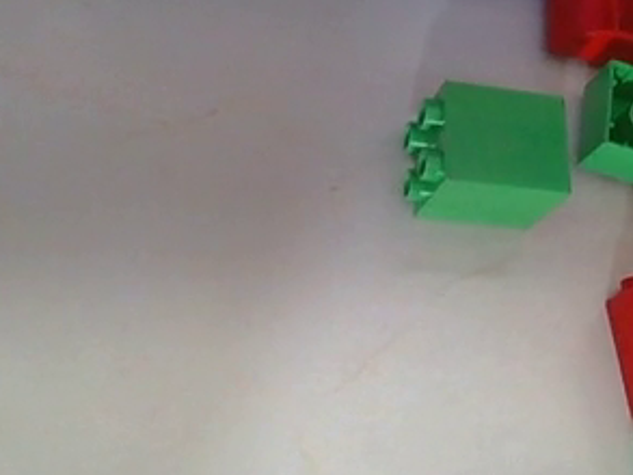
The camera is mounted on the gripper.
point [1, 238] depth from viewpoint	9 inches.
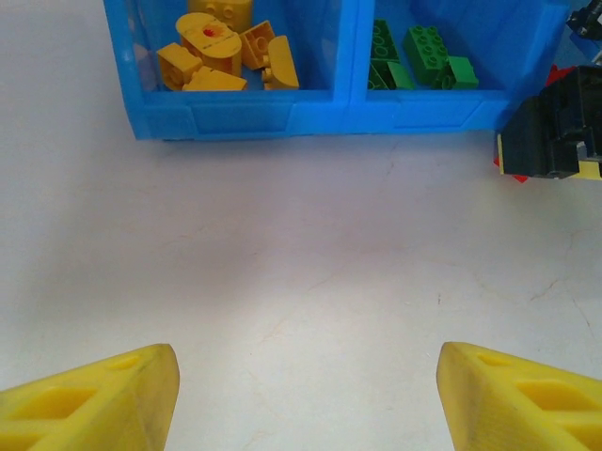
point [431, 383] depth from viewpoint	9 inches.
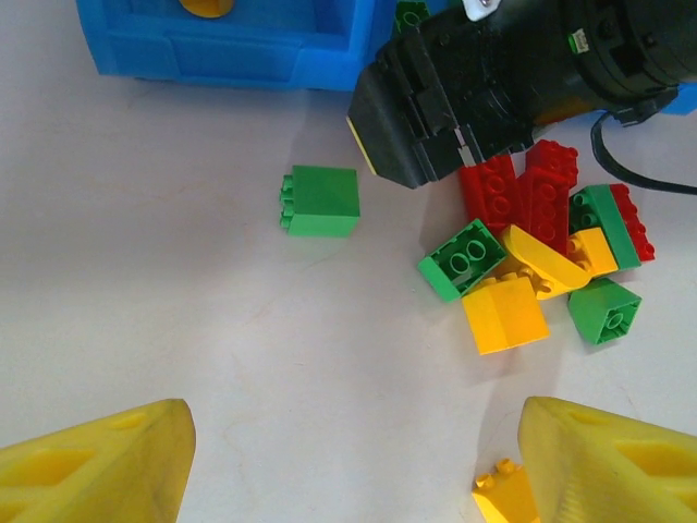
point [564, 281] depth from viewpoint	11 inches.
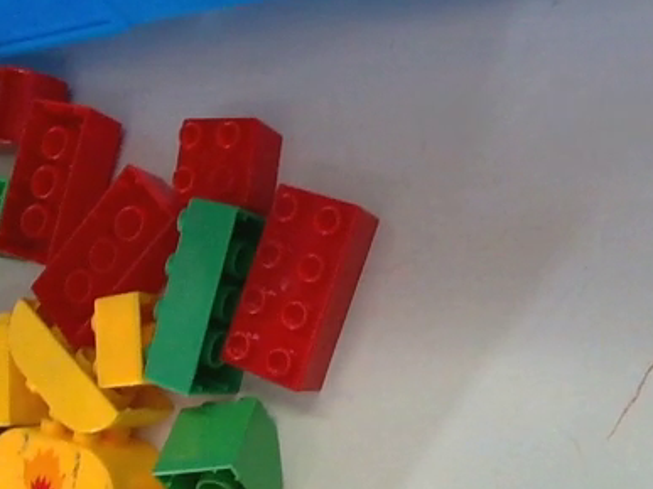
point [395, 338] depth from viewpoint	9 inches.
